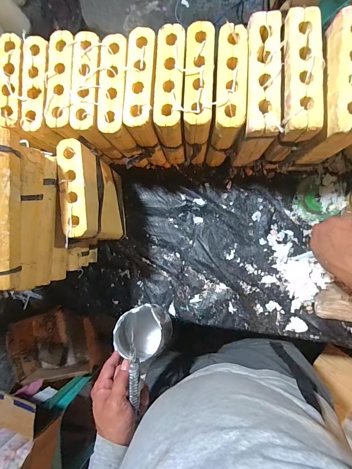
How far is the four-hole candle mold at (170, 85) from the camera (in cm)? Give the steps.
Endpoints: (168, 23), (168, 162)
Actual size ≈ 25.8 cm
Size in the image = 162 - 23 = 139 px
Focal length ≈ 280 px
Distance = focal length × actual size / size in the image = 280 × 25.8 / 139 = 52.0 cm
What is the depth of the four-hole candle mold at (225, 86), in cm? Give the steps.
Endpoints: (234, 24), (220, 164)
Actual size ≈ 26.3 cm
Size in the image = √((234 - 220)² + (164 - 24)²) = 141 px
Distance = focal length × actual size / size in the image = 280 × 26.3 / 141 = 52.2 cm
